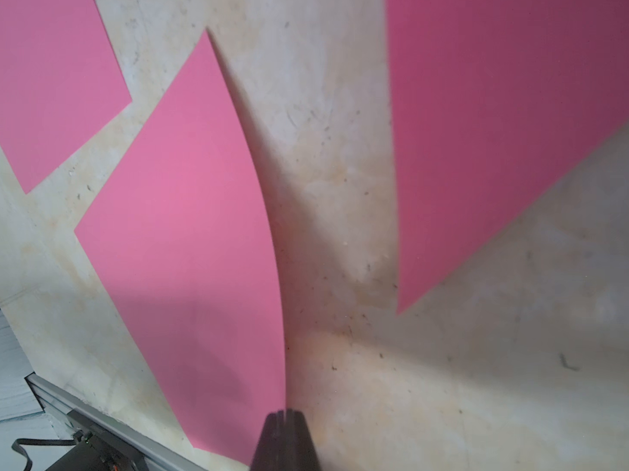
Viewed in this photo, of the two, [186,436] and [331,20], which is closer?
[331,20]

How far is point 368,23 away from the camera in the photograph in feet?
0.264

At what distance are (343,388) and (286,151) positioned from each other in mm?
95

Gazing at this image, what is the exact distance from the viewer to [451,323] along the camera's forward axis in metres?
0.095

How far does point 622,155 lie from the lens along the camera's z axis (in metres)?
0.068

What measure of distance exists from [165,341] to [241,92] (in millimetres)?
158

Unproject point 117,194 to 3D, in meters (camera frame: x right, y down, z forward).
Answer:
(-0.112, -0.021, 0.156)

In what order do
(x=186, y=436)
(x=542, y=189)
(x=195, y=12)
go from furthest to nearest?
(x=186, y=436) → (x=195, y=12) → (x=542, y=189)

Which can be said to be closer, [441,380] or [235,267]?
[441,380]

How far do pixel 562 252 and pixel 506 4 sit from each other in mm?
54

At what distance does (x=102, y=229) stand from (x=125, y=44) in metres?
0.109

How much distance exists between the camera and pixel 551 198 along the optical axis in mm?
75

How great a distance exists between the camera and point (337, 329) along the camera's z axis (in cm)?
11.6

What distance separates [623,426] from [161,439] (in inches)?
12.50

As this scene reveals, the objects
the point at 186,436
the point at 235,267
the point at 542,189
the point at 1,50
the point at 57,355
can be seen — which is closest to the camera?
the point at 542,189

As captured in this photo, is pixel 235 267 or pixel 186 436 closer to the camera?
pixel 235 267

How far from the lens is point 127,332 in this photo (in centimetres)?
21.2

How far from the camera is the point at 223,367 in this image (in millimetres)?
159

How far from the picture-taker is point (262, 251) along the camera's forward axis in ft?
0.391

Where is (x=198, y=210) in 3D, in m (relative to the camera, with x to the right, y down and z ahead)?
(-0.054, -0.010, 0.128)

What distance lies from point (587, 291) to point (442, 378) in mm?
47

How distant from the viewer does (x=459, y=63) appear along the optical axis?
0.246 feet

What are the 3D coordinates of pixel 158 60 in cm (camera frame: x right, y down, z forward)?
(-6.4, -6.6, 11.5)
